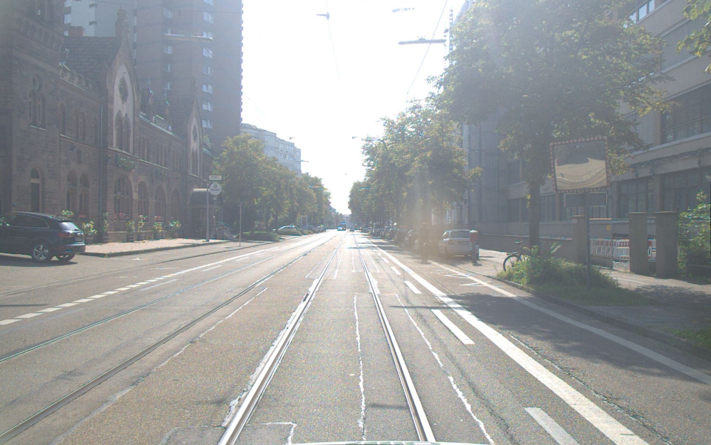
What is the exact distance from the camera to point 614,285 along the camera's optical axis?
48.5 ft

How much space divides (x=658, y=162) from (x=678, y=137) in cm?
178

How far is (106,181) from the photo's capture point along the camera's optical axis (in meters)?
34.7

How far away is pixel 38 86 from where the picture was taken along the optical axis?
90.8ft

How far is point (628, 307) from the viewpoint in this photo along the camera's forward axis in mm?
11483

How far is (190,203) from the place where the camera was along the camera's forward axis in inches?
2058

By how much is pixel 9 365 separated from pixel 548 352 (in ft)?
20.3

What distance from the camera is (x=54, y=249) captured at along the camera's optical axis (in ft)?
67.5

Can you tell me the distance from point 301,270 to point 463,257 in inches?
529

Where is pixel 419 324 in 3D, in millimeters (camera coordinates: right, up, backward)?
(930, -1597, -9530)

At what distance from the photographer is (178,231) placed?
50.1m

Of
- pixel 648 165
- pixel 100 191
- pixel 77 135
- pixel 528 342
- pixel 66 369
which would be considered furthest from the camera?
pixel 648 165

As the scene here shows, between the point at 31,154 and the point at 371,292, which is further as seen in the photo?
the point at 31,154

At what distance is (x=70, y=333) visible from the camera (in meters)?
8.60

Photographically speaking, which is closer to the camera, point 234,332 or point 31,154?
point 234,332

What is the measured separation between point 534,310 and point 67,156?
26769 mm

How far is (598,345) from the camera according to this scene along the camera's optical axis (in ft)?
26.2

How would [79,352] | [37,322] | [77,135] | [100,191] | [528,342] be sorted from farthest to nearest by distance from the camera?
[100,191]
[77,135]
[37,322]
[528,342]
[79,352]

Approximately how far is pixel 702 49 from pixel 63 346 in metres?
8.75

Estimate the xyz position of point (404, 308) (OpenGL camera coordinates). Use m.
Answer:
(0.82, -1.62, -11.36)

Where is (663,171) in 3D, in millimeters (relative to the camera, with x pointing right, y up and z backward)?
(17948, 2682, -35487)

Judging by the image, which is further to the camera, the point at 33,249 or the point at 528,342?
the point at 33,249

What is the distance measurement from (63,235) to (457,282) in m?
14.1
